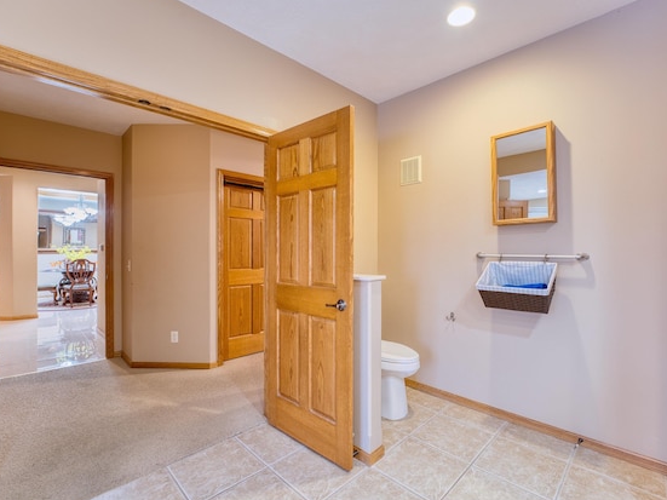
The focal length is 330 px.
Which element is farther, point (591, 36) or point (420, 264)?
point (420, 264)

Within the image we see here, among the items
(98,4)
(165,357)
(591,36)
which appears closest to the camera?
(98,4)

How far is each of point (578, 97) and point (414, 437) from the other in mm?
2390

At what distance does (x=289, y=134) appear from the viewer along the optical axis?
2147 mm

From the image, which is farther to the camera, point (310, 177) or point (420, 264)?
point (420, 264)

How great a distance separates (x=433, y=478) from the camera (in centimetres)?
175

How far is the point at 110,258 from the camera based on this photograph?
384 cm

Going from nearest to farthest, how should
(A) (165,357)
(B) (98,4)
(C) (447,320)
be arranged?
1. (B) (98,4)
2. (C) (447,320)
3. (A) (165,357)

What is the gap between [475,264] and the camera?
247 cm

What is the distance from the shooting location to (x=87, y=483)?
5.79 ft

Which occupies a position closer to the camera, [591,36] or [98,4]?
[98,4]

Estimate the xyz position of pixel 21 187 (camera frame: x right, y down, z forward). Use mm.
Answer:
(-5199, -1051, 5687)

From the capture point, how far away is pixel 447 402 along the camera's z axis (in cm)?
262

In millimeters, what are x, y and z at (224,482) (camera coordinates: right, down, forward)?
(-568, 1218, 1762)

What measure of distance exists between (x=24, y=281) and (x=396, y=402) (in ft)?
22.0

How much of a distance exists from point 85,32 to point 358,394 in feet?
7.63

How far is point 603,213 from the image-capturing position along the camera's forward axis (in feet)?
6.35

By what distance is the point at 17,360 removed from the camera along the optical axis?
12.4 feet

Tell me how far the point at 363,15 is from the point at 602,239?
1952 mm

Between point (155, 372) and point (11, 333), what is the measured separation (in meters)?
3.20

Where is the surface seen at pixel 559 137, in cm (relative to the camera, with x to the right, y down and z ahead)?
(146, -73, 210)

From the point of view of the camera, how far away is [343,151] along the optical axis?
1.82m

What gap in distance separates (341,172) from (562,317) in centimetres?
168
